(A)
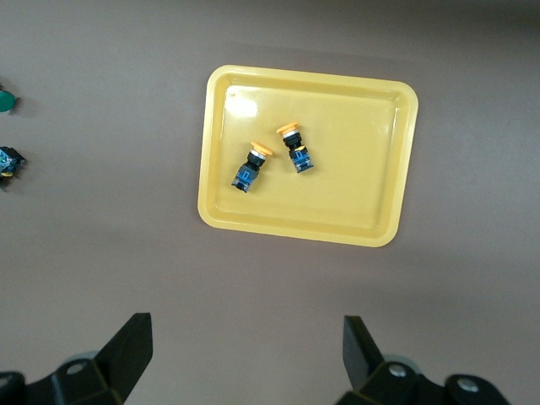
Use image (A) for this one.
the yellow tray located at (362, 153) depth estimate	0.548 m
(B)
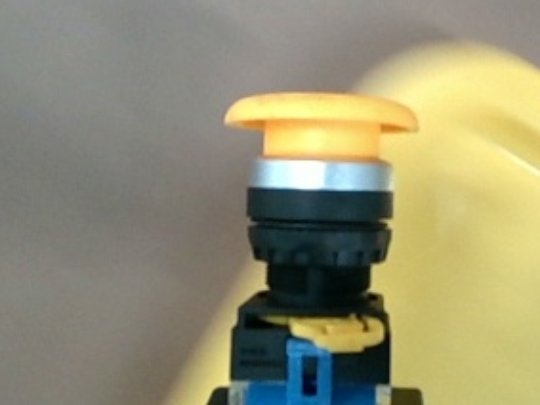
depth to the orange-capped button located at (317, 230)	0.138 m
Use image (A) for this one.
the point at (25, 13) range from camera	0.557 m
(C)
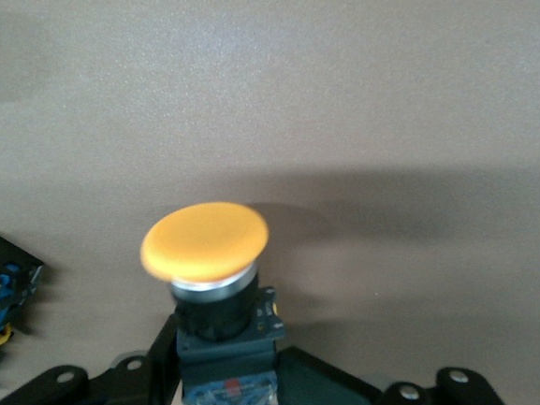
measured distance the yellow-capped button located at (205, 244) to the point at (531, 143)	0.133 m
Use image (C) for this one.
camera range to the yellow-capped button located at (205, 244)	0.116 m
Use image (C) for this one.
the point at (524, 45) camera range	0.138 m
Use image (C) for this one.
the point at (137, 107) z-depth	0.152 m
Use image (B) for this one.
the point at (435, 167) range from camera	0.225 m
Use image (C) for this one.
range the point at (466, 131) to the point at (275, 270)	0.097 m
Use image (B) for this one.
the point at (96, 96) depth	0.236 m
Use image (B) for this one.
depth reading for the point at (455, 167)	0.225 m
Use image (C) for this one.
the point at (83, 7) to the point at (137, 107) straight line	0.046 m
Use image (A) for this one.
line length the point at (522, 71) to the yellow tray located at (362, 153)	0.277 m
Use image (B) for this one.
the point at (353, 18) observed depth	0.220 m
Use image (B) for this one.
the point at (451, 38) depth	0.218 m
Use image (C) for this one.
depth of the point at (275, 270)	0.161 m
